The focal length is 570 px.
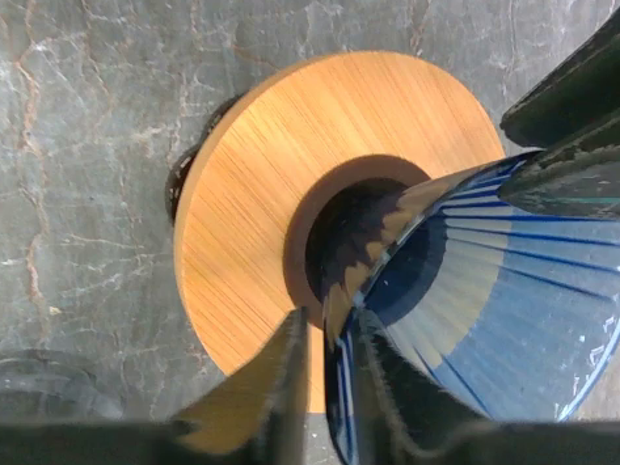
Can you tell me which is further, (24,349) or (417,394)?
(24,349)

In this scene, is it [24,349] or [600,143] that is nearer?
[600,143]

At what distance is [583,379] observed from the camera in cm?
15.5

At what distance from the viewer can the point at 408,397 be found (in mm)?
86

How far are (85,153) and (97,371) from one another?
9.7cm

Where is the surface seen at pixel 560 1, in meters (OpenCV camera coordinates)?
(0.137, -0.126, 0.307)

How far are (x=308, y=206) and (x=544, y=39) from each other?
0.218 meters

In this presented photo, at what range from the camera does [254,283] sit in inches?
6.46

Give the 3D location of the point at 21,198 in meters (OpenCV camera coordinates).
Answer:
(-0.111, -0.013, 0.223)

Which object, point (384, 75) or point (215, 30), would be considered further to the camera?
point (215, 30)

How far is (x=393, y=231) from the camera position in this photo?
13.2 cm

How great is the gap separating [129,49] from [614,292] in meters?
0.191

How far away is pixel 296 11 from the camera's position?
0.248m

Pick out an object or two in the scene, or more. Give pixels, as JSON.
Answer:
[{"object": "blue glass dripper", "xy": [518, 307]}]

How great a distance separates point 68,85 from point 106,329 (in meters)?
0.103

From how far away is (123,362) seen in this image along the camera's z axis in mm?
259

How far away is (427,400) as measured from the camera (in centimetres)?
8.5

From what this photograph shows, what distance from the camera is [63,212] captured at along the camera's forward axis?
0.231 m
